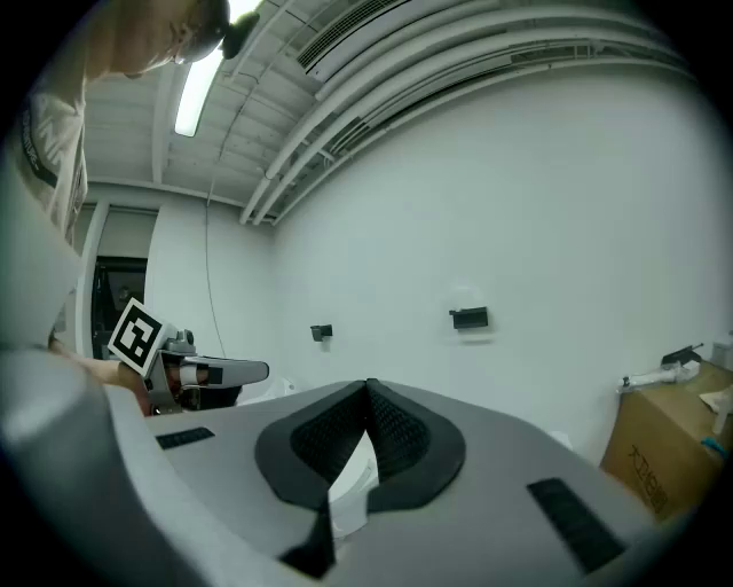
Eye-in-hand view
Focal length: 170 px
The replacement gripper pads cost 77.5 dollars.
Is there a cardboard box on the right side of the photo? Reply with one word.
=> Yes
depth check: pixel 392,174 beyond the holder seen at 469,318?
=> yes
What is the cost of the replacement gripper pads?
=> The replacement gripper pads cost 77.5 dollars.
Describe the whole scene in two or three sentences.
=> A wide fisheye view shows a white-walled room with exposed pipes and a bright light along the ceiling. A grey and black gripper fills the foreground, and a person on the left is holding another device with a black-and-white square marker on it. Two small dark objects are mounted on the wall, and a cardboard box with items on top stands at the right.
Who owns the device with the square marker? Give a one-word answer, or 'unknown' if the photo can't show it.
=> Unknown
